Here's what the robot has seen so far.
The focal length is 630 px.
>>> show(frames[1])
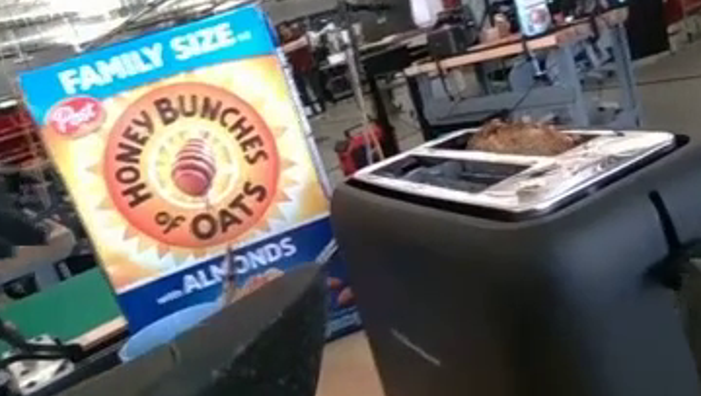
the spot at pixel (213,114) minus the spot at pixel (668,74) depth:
-441.3 centimeters
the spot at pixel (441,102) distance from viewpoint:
404.7 centimeters
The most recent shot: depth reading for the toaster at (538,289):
23.7 centimeters
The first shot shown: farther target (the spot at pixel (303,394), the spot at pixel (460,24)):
the spot at pixel (460,24)
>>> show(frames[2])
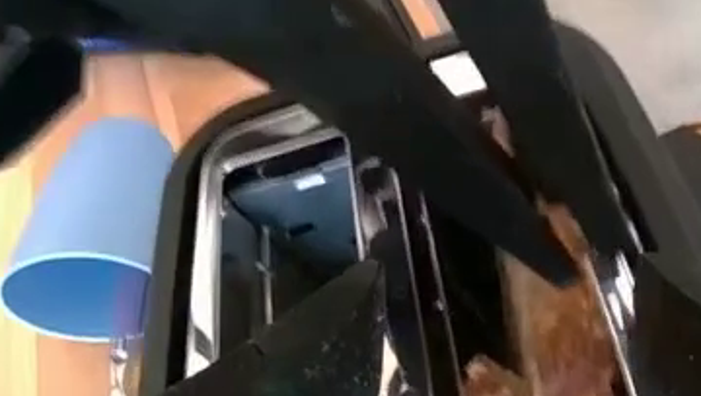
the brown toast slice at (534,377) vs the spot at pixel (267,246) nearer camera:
the brown toast slice at (534,377)
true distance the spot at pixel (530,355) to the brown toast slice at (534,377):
0.4 centimeters
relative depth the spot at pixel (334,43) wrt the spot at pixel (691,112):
-120.0 centimeters
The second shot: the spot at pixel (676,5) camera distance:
143.6 centimeters
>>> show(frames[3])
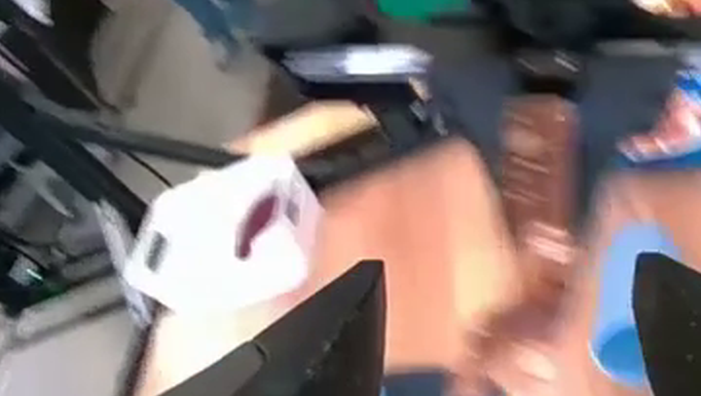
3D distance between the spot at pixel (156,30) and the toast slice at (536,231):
487.0 centimeters
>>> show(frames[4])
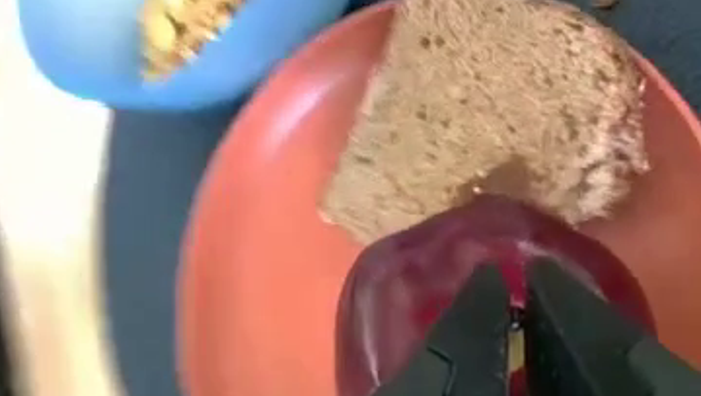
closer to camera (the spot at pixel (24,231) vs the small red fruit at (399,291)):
the small red fruit at (399,291)
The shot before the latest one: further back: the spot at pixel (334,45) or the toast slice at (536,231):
the spot at pixel (334,45)
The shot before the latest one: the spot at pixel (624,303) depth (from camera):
40.1 centimeters
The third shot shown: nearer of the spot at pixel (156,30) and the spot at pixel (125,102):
the spot at pixel (125,102)
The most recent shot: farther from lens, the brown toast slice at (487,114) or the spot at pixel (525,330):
the brown toast slice at (487,114)
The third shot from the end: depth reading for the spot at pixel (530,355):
10.8 centimeters
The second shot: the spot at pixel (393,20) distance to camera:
41.7 centimeters
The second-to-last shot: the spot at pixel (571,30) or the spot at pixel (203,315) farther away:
the spot at pixel (203,315)
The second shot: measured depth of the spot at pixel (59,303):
34.1 centimeters
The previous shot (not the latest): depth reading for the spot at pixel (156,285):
73.3 centimeters
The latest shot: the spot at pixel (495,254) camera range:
11.7 centimeters
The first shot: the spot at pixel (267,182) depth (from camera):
59.2 centimeters
